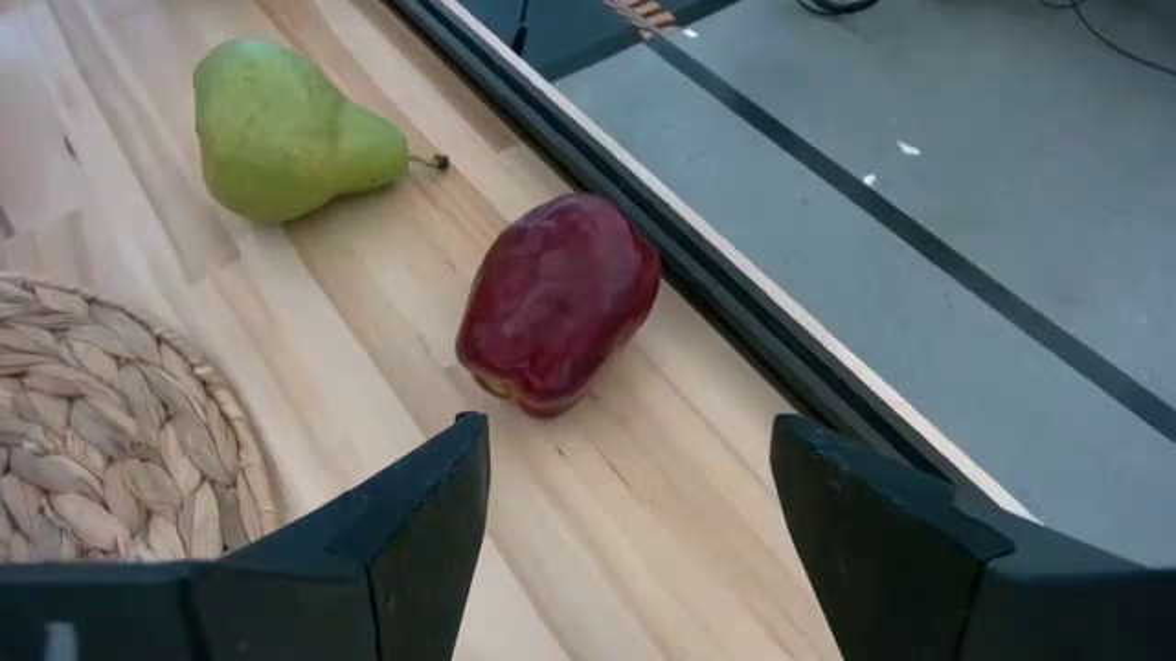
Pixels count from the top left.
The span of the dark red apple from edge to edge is 8.1 cm.
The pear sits 26.2 cm from the camera.
